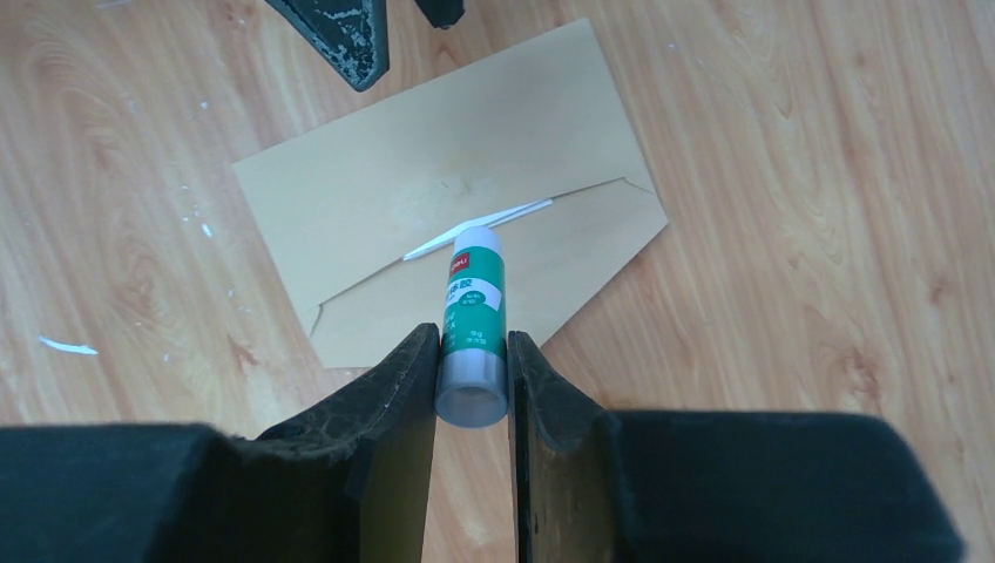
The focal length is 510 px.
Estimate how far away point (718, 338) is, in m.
0.306
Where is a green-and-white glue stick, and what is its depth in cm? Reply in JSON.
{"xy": [473, 307], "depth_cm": 14.6}
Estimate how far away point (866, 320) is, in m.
0.309
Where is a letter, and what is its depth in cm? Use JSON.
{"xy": [493, 141], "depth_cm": 28.9}
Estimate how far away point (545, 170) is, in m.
0.291
